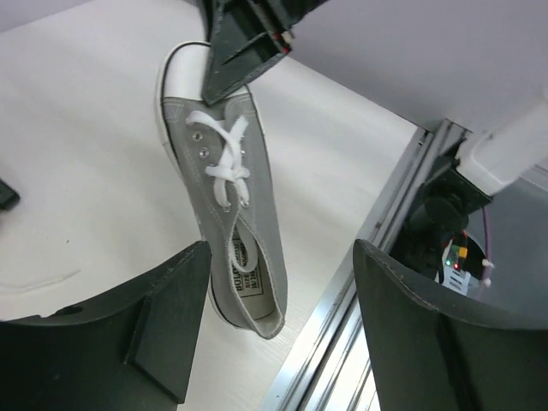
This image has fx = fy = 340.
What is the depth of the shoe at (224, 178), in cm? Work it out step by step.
Actual span ≈ 24.6 cm
Opposite edges: (185, 44), (272, 337)
Span in pixels = √((272 - 185)² + (337 - 44)²) = 306 px
Distance = focal length × actual span / span in pixels = 340 × 24.6 / 306 = 27.3 cm
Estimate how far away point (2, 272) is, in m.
0.367
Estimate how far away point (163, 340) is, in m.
0.094
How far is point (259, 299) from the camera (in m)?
0.259
